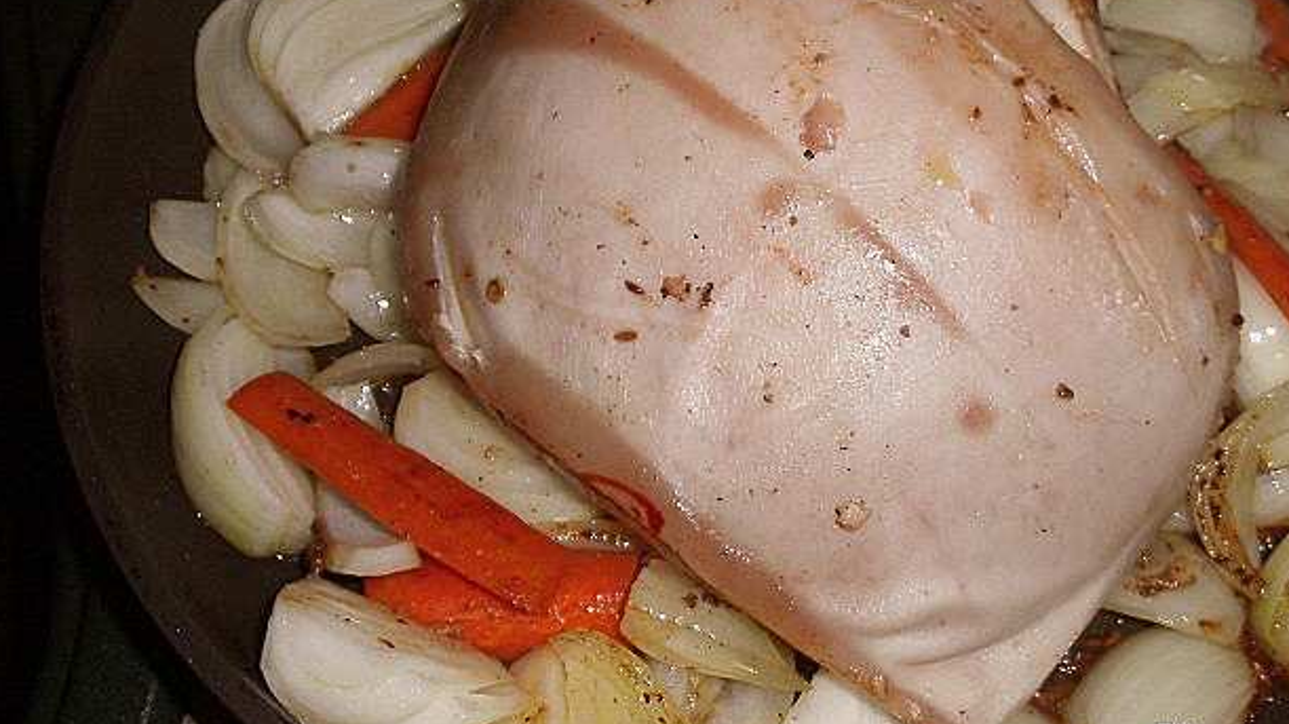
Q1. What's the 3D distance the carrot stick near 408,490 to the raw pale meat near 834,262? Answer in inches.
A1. Approximately 4 in.

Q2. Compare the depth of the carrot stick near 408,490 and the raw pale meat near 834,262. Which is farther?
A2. the carrot stick

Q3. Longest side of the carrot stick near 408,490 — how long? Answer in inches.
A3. I'd put the carrot stick near 408,490 at 3 in.

